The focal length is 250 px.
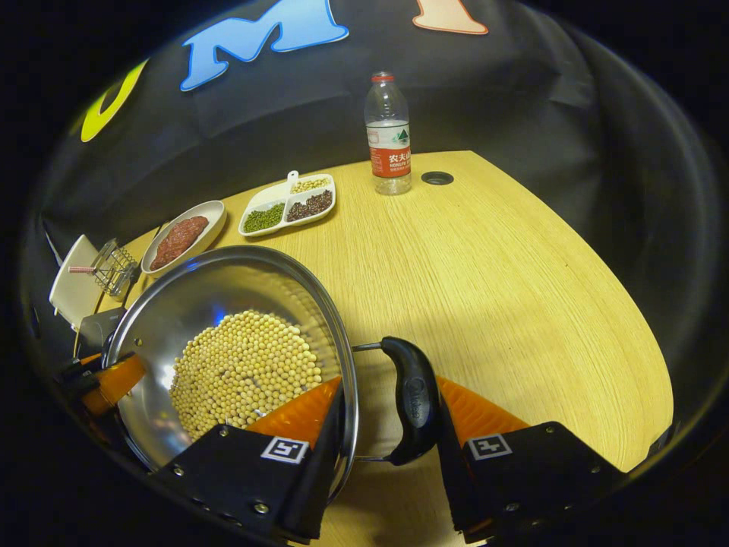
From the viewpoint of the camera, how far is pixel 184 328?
0.210 metres

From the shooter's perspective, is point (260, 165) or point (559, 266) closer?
point (559, 266)

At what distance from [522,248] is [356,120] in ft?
1.292

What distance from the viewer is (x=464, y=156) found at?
1.480 feet

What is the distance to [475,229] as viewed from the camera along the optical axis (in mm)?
279

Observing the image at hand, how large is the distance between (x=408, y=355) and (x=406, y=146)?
0.314 m

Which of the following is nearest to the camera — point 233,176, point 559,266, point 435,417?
point 435,417

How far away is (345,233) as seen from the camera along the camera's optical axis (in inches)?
12.09

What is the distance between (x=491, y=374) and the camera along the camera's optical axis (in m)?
0.157

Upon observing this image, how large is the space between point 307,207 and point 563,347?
373mm

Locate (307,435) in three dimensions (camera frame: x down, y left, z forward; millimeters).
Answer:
(72, 24, 74)

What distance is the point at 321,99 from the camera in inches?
13.31

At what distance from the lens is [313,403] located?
0.104 m

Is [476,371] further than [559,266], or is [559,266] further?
[559,266]

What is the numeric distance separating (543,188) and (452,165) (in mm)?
310

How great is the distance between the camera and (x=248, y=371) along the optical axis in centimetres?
18.0

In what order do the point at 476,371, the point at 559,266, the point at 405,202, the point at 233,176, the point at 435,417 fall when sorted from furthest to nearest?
the point at 233,176 → the point at 405,202 → the point at 559,266 → the point at 476,371 → the point at 435,417

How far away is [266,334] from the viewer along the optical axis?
0.672ft

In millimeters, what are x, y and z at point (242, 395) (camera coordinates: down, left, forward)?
(115, 106, 163)

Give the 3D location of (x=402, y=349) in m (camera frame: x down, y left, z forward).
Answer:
(0.048, -0.021, 0.129)

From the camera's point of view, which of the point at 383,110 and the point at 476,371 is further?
the point at 383,110

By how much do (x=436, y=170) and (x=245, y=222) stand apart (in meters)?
0.353

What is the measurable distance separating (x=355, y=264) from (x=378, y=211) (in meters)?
0.113
